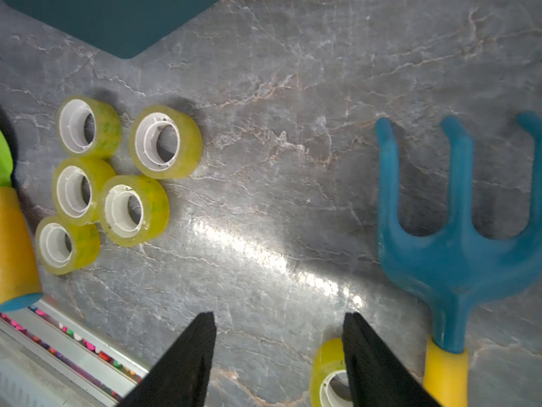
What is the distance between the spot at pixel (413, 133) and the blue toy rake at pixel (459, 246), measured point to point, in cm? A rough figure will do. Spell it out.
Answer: six centimetres
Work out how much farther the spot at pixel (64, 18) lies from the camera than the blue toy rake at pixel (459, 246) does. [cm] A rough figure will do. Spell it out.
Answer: two centimetres
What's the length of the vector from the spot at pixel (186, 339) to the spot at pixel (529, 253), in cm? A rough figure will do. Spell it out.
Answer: fifteen centimetres
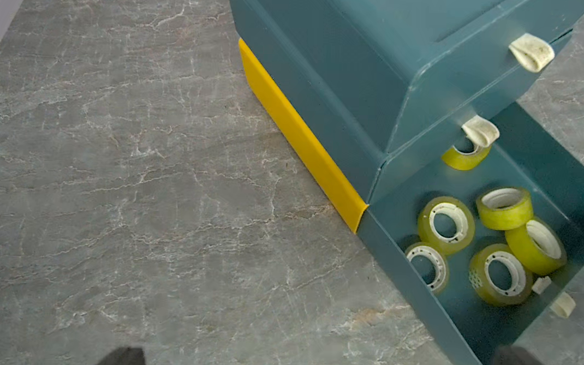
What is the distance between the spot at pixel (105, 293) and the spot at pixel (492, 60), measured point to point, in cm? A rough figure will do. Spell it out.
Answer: thirty-five centimetres
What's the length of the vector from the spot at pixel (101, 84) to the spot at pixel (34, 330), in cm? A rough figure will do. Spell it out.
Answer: twenty-four centimetres
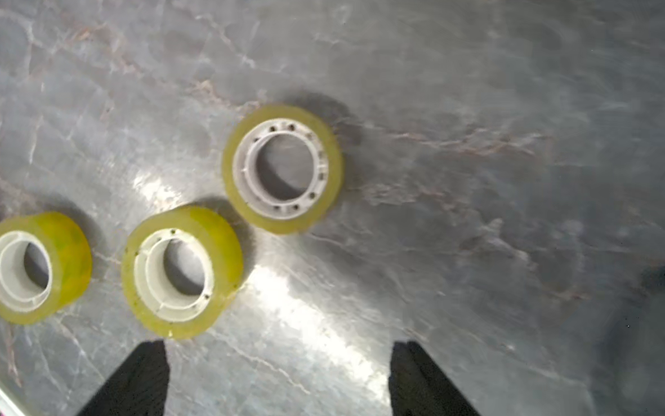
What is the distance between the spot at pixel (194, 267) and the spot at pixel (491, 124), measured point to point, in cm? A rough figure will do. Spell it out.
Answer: thirteen centimetres
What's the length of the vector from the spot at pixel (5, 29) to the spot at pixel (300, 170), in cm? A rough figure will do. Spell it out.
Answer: sixteen centimetres
